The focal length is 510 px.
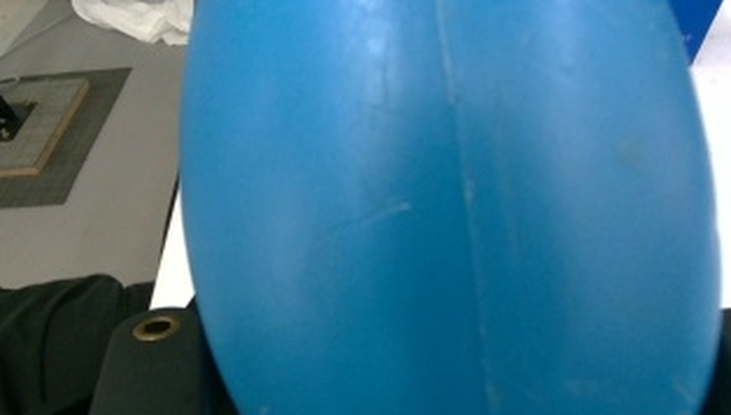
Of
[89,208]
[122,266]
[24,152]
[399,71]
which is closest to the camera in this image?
[399,71]

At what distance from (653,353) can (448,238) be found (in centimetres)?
2.8

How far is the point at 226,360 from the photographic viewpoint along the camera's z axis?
64 mm

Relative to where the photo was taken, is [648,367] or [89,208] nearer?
[648,367]

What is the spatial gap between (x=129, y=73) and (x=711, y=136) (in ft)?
5.578

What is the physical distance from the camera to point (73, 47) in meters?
1.790

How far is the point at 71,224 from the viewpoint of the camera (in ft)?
4.055

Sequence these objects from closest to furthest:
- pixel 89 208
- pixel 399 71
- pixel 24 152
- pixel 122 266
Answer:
1. pixel 399 71
2. pixel 122 266
3. pixel 89 208
4. pixel 24 152

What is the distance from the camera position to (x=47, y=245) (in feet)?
3.934

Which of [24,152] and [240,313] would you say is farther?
[24,152]

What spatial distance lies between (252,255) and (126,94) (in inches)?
67.61

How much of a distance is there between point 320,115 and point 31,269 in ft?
4.415

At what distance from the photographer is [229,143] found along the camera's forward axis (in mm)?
58

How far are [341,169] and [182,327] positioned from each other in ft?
0.138

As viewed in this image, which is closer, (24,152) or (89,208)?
(89,208)

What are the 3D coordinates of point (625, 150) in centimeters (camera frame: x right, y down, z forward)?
(2.8, -0.6, 5.3)

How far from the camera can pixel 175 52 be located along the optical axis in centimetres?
171.6

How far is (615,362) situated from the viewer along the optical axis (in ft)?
0.181

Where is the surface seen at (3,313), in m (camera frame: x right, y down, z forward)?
(-0.286, 0.084, 0.405)

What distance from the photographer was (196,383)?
0.065 metres

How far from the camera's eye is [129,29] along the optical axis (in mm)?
1792

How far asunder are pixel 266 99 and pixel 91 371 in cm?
39.5

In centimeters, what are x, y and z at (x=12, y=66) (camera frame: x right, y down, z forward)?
(-119.4, -47.8, 173.1)
